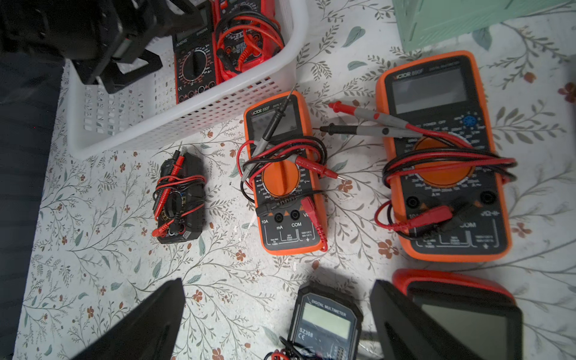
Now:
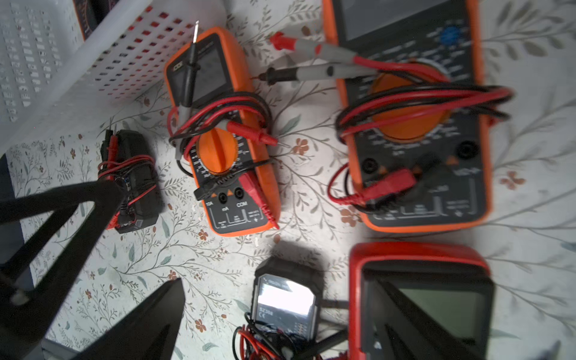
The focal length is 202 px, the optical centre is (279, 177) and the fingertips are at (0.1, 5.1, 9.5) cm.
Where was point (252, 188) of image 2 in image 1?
[312, 210]
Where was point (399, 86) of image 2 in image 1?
[437, 147]
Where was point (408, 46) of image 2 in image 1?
[441, 123]
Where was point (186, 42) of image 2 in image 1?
[266, 97]
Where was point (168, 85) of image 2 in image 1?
[245, 124]
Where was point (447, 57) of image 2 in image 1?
[469, 133]
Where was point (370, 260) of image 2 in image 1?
[415, 281]
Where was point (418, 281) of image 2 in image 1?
[457, 303]
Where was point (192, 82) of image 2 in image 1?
[276, 123]
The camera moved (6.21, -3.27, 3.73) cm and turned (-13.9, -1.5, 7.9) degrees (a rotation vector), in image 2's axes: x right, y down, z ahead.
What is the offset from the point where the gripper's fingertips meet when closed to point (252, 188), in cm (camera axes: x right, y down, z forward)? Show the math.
Match in image 1: (312, 210)
Lens distortion: small
With the camera's turn undone = (312, 210) rotated by (13.9, 1.5, -7.9) degrees = (318, 156)
Parallax in x = 318 - 252 = 66 px
Pixels from centre = 318 - 279 = 39 px
Depth = (focal length × move right - pixels from centre × move ahead) / parallax = (202 × 6.21 - 39 × 3.73) / 66 = (1254.42 - 145.47) / 66 = 1108.95 / 66 = 16.8 cm
Right of the camera = (x - centre x) × depth / focal length = (252 - 279) × 16.8 / 202 = -2.2 cm
Down from the camera = (y - centre y) × depth / focal length = (188 - 177) × 16.8 / 202 = 0.9 cm
From the fingertips = (right, down, depth) - fingertips = (-2.2, 0.9, 16.8) - (0.1, 5.1, 9.5) = (-2.3, -4.2, 7.3) cm
Between the fingers? no
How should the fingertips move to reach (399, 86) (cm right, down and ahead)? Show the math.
Match in image 1: (437, 147)
Lens distortion: small
With the camera's turn undone = (437, 147) rotated by (13.9, 1.5, -7.9) degrees = (450, 68)
Parallax in x = 450 - 399 = 51 px
Pixels from centre = 450 - 279 = 171 px
Depth = (focal length × move right - pixels from centre × move ahead) / parallax = (202 × 6.21 - 171 × 3.73) / 51 = (1254.42 - 637.83) / 51 = 616.59 / 51 = 12.1 cm
Right of the camera ≈ 7.2 cm
Down from the camera ≈ -5.0 cm
From the fingertips = (right, down, depth) - fingertips = (7.2, -5.0, 12.1) - (0.1, 5.1, 9.5) = (7.1, -10.1, 2.6) cm
Between the fingers? no
